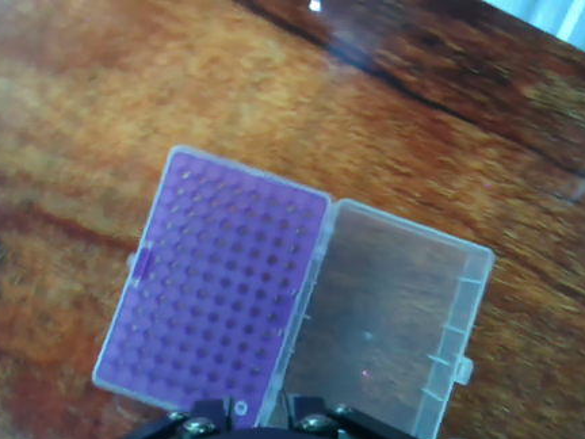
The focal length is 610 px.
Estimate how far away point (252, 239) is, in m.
0.28
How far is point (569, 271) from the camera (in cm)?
31.8
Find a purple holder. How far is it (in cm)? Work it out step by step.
Pixel: (202, 333)
Edge pixels: (133, 263), (294, 317)
Apparent size = √((294 - 133)² + (317 - 263)²) = 170 px
Actual size ≈ 7.9 cm
Depth = focal length × actual size / apparent size = 610 × 7.9 / 170 = 28.3 cm
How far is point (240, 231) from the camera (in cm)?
28.3
